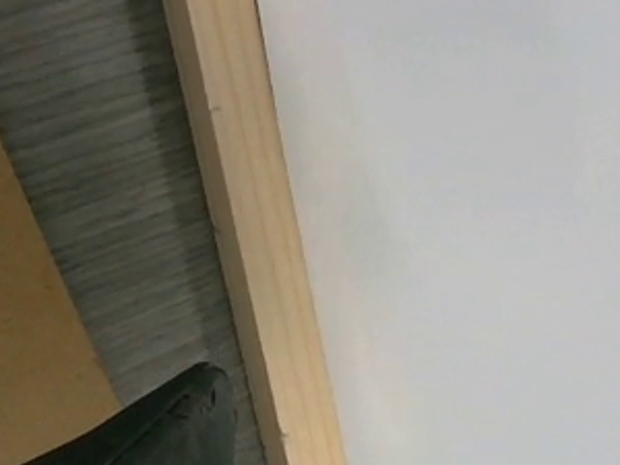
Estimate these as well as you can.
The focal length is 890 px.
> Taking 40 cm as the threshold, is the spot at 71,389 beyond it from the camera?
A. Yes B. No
B
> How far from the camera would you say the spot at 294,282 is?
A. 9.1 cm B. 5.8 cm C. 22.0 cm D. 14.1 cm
C
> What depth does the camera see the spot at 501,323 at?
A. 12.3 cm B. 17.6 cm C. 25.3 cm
C
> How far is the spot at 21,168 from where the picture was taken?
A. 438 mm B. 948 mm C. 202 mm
C
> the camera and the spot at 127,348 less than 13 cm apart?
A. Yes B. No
B
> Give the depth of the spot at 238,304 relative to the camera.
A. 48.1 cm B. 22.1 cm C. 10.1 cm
B
